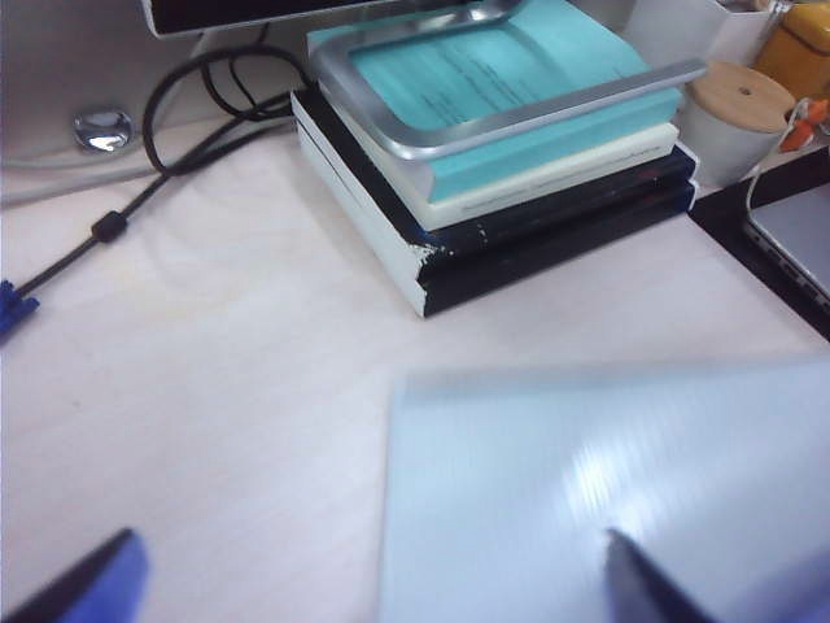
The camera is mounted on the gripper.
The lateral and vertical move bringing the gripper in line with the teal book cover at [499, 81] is 6.2 centimeters right and 1.5 centimeters up.
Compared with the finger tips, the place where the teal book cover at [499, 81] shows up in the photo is higher.
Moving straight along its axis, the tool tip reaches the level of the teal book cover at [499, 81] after 41.9 centimeters.
